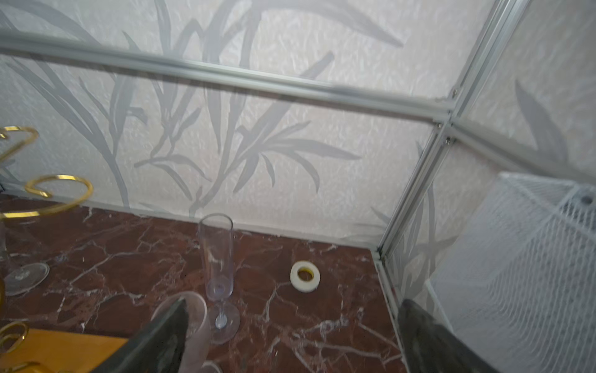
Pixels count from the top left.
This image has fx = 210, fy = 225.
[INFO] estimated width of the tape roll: 2.9 inches
